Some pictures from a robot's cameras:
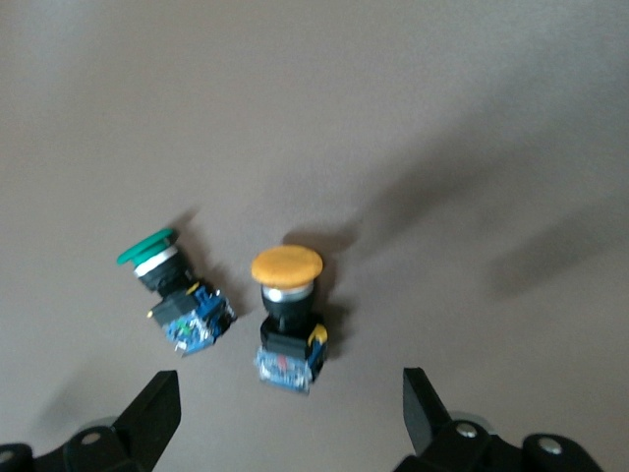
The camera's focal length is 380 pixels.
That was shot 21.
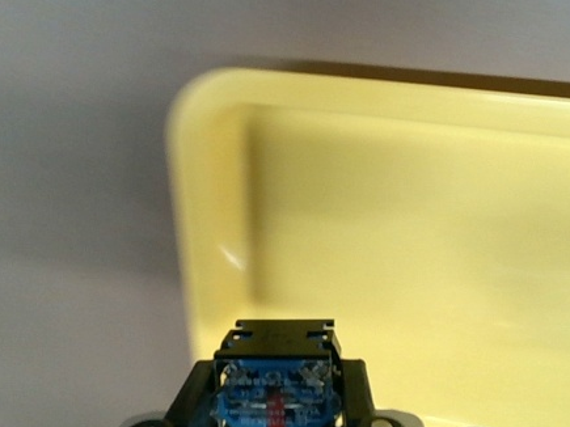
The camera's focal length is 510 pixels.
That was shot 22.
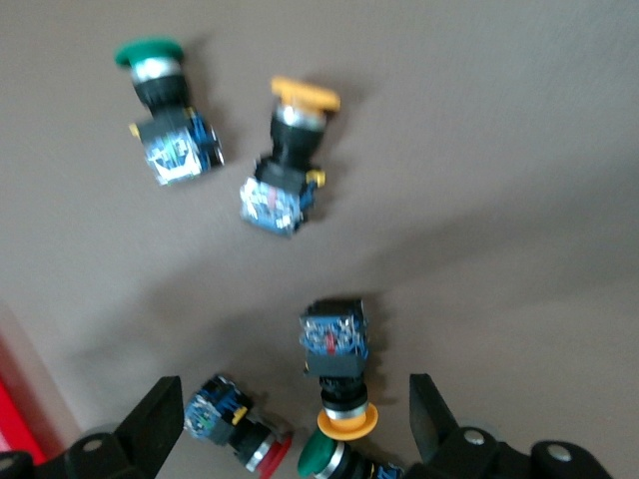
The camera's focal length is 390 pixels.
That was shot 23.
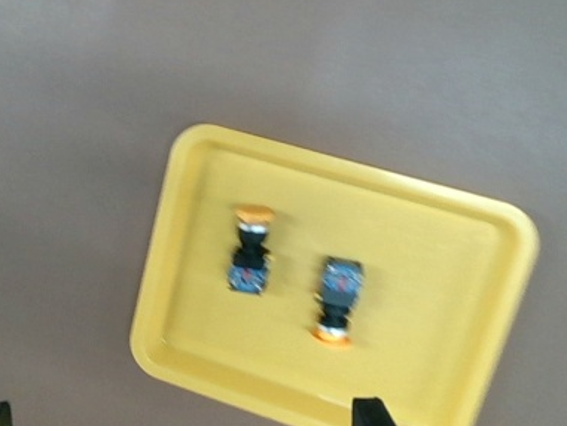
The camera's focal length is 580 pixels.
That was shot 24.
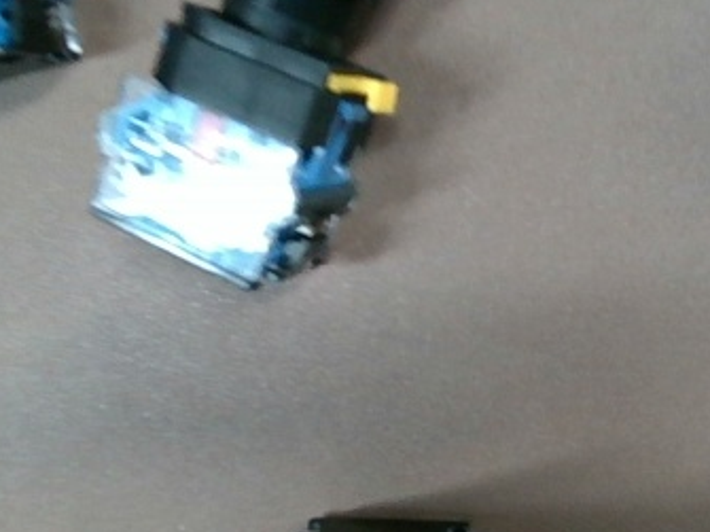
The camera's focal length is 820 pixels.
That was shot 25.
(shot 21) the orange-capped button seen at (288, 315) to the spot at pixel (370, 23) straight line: 14.7 centimetres.
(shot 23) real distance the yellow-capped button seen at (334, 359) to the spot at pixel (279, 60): 17.7 centimetres.
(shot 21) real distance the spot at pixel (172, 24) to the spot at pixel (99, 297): 21.5 centimetres.
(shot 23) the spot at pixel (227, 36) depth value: 22.7 centimetres.
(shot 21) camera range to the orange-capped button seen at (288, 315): 20.3 centimetres.
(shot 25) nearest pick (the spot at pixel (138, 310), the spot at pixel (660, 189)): The spot at pixel (660, 189).
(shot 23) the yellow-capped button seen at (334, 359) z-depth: 22.7 centimetres.
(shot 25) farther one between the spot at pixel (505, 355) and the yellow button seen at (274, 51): The spot at pixel (505, 355).
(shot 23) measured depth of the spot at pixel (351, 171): 22.6 centimetres.
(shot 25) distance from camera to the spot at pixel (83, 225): 17.6 centimetres.
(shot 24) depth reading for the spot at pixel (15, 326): 62.8 centimetres.
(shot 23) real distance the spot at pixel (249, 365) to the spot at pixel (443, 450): 20.7 centimetres.
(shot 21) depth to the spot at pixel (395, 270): 20.4 centimetres.
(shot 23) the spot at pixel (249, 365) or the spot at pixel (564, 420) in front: The spot at pixel (564, 420).
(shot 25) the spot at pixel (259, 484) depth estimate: 16.8 centimetres.
